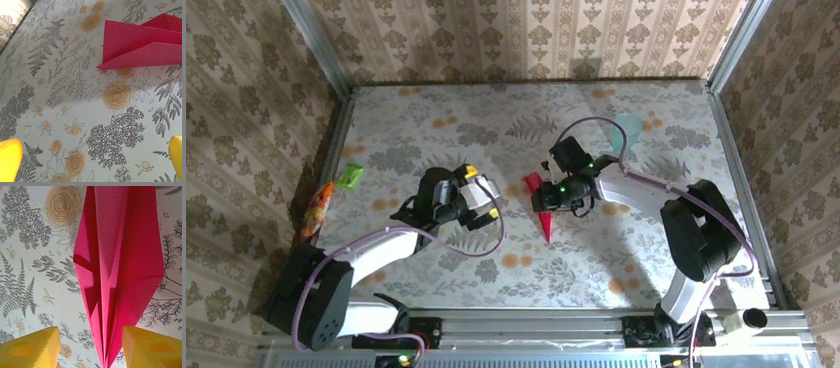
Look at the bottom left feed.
Fingertips to the plane at pixel [118, 258]: how far? 5.2 cm
